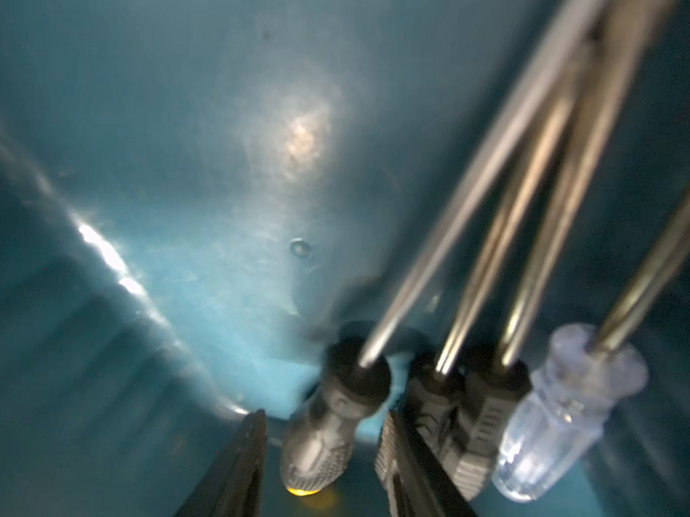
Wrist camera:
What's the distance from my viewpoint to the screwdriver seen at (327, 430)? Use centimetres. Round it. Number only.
10
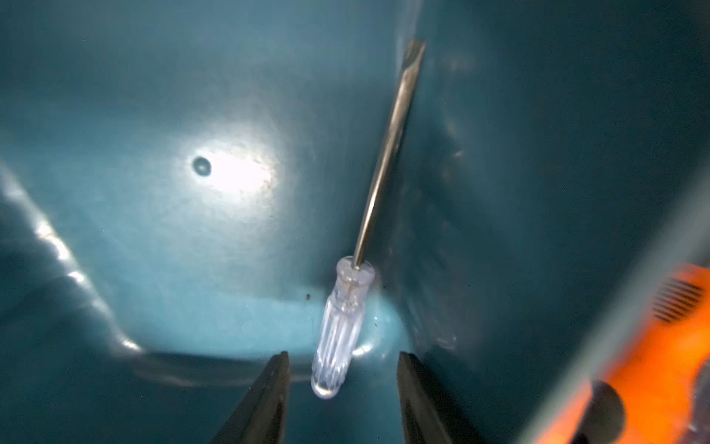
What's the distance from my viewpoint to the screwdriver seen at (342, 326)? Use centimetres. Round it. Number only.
11
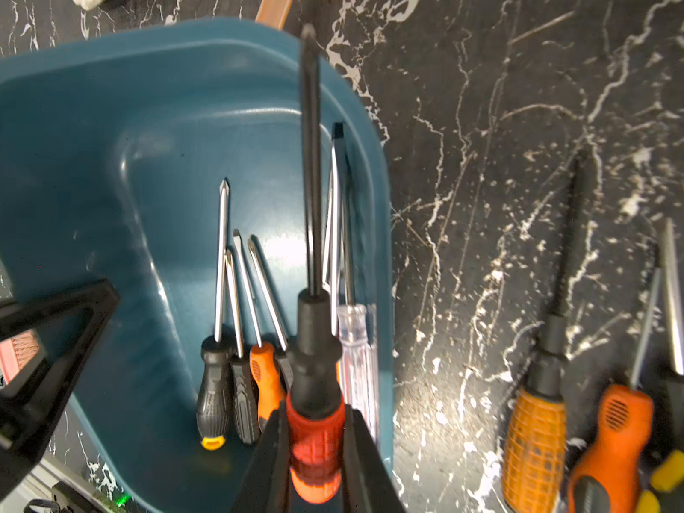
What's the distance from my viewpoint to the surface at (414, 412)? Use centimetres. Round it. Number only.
21
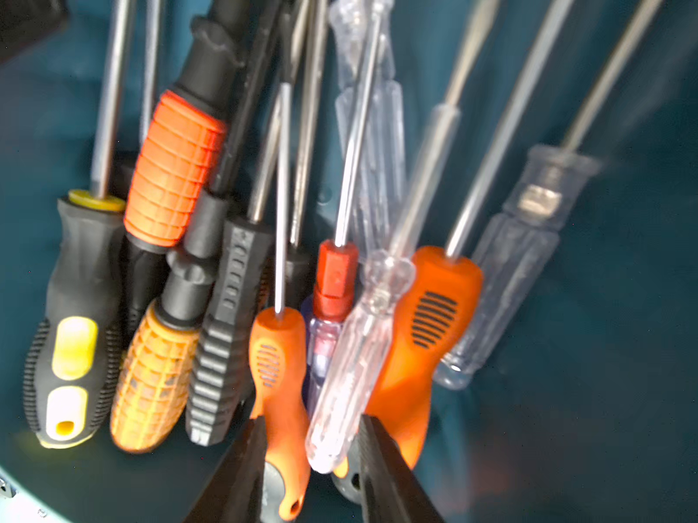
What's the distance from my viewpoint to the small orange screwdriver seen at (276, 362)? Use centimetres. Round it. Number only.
9
